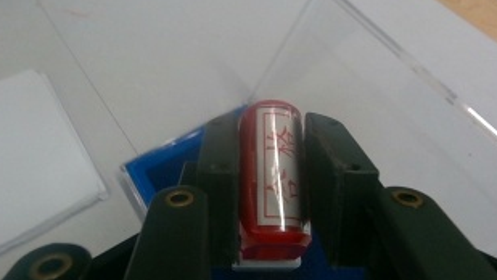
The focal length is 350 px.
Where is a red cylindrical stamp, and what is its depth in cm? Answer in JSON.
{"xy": [275, 235], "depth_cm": 8.9}
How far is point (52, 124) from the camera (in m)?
0.21
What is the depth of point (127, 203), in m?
0.19
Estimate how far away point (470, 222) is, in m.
0.20
